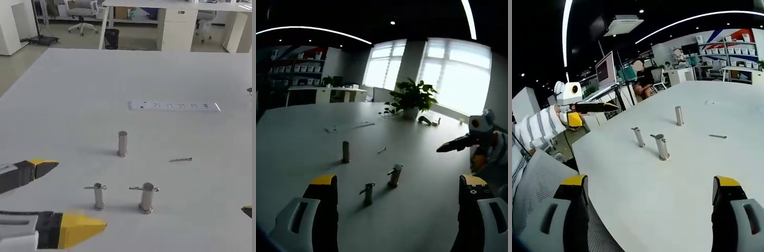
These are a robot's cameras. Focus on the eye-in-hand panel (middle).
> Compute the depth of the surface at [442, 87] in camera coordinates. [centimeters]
217.9 centimeters.
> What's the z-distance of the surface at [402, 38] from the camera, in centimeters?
265.7 centimeters.
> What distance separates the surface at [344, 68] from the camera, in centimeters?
470.4 centimeters.
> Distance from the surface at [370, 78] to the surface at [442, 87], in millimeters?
2635 millimeters.
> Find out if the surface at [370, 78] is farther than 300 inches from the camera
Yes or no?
No.
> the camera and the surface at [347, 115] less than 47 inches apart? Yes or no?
Yes.
